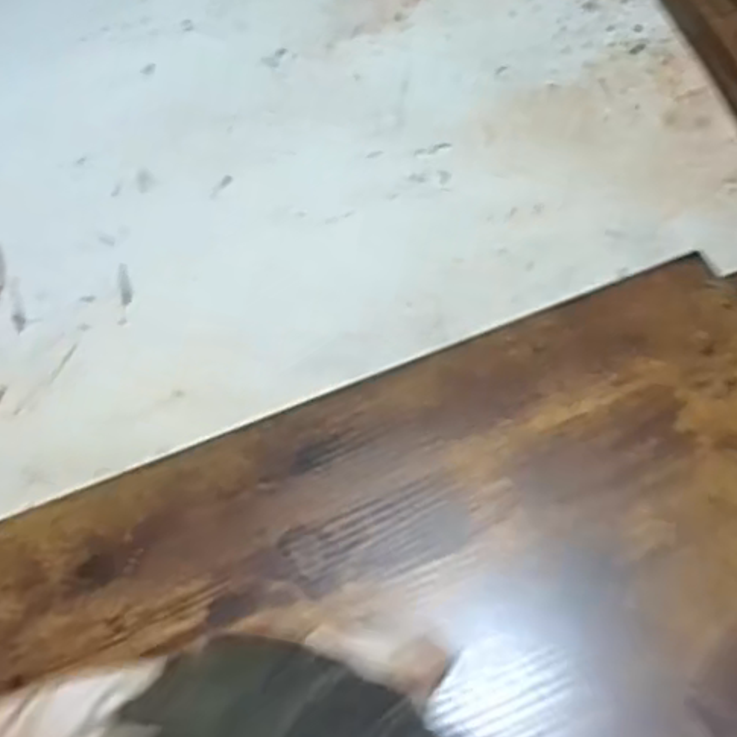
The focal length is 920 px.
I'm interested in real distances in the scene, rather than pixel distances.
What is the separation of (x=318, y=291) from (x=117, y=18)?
0.986ft

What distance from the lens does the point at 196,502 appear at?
19.20 inches

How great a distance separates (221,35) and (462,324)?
1.044ft

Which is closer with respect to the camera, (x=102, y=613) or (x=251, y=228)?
(x=102, y=613)

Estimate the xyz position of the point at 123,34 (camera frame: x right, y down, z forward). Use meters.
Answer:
(-0.189, -0.261, 0.706)

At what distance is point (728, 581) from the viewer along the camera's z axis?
17.99 inches

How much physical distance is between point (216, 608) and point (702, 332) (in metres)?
0.301

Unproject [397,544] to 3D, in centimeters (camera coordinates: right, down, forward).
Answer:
(1.5, 8.7, 47.2)

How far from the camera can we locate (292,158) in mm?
643

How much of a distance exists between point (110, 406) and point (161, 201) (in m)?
0.153

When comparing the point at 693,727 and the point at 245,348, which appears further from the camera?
the point at 245,348

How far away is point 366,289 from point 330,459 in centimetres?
14.6

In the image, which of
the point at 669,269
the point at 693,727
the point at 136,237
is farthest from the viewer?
the point at 136,237

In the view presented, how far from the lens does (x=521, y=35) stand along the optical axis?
69.1 centimetres

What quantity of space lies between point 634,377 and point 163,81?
16.29 inches

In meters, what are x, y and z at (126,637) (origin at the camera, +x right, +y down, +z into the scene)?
(-0.115, 0.126, 0.461)

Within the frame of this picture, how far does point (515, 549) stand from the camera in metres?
0.470

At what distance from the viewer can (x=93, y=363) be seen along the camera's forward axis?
57.7cm

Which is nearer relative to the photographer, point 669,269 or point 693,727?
point 693,727

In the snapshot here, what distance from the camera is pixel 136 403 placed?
56.1cm

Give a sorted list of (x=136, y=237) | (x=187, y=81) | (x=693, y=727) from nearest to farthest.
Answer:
(x=693, y=727) → (x=136, y=237) → (x=187, y=81)

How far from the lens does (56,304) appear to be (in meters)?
0.594

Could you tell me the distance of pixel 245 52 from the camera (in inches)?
27.34
